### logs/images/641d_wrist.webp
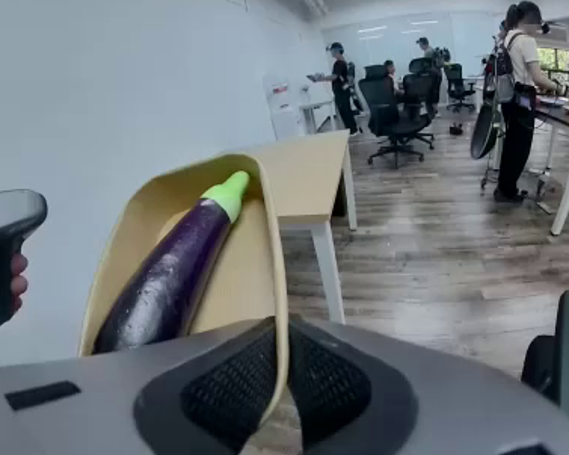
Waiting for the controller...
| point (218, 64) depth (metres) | 1.52 |
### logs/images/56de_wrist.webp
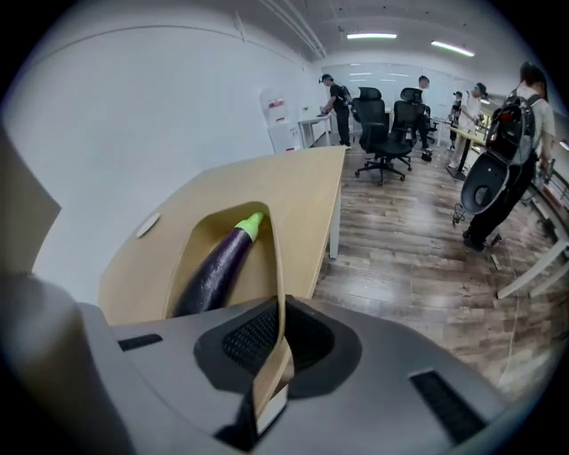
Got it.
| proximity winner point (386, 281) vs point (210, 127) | point (386, 281) |
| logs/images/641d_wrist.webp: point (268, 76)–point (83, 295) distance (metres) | 2.50 |
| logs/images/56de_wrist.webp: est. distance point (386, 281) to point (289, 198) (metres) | 0.83 |
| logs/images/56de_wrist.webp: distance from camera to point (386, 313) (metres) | 0.56 |
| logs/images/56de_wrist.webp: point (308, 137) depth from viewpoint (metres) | 2.59 |
